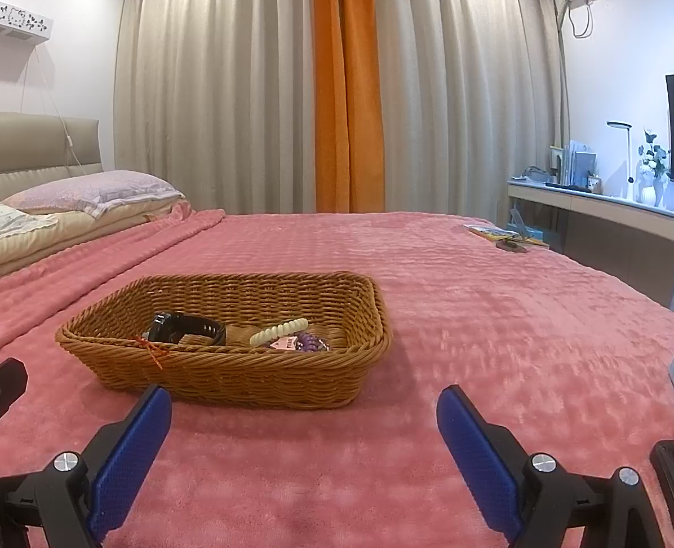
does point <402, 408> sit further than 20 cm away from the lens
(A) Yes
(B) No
A
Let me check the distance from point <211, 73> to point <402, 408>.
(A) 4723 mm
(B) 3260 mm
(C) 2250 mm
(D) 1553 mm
C
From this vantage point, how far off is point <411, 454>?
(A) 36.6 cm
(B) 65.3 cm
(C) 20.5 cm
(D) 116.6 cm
C
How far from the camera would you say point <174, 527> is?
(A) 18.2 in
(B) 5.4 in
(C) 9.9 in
B
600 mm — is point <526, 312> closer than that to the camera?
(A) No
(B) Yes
B
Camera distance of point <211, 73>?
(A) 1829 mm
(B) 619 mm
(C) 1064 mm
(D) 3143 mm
A
